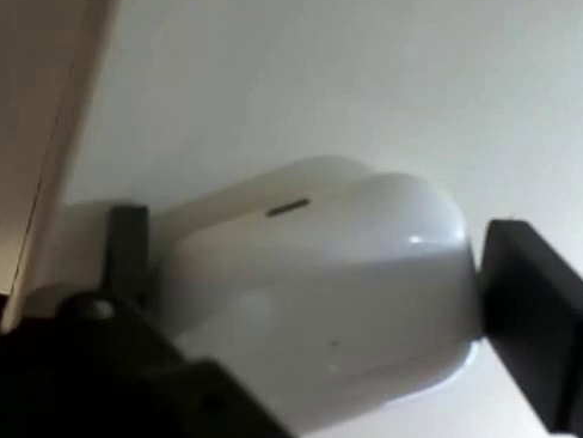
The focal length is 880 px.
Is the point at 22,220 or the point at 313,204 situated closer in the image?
the point at 313,204

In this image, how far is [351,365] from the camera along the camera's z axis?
0.16 metres

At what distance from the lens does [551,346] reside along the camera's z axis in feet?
0.49

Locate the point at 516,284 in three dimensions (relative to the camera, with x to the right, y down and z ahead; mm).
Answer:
(38, 11, 160)

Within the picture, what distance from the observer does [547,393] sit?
149 mm

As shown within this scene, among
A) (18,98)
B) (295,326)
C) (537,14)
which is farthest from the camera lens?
(18,98)

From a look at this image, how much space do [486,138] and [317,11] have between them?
0.145 feet

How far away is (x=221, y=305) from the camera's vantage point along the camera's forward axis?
5.94 inches

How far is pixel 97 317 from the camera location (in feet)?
0.39

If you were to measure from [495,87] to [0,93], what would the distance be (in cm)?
20.1

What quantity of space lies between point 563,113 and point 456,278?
4.6cm

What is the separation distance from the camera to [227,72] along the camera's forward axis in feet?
0.52

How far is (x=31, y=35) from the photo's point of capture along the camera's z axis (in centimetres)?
31.1

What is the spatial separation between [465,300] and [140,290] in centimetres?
6.3

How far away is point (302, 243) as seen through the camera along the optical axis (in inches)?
6.11

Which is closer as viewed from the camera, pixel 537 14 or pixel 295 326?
pixel 295 326

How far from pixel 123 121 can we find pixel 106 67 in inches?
0.40

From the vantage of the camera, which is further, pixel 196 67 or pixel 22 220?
pixel 22 220

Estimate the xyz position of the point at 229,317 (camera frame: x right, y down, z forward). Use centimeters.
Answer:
(-1.1, 1.7, 15.1)

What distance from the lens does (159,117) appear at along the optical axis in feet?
0.52

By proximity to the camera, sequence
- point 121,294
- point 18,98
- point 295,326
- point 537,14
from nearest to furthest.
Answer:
point 121,294 < point 295,326 < point 537,14 < point 18,98

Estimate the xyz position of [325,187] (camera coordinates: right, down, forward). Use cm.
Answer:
(0.6, -0.6, 16.8)
